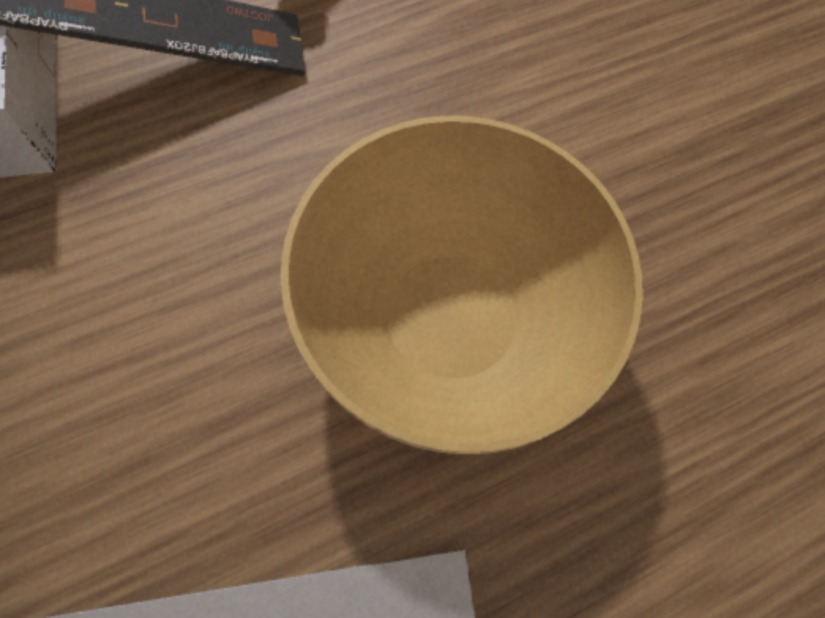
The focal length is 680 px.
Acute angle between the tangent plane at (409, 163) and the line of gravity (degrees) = 23
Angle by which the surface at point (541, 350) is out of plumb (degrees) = 52
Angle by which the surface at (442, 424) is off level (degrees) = 49
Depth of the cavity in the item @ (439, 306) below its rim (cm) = 6
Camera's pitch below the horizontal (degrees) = 70
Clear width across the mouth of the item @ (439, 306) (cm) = 16
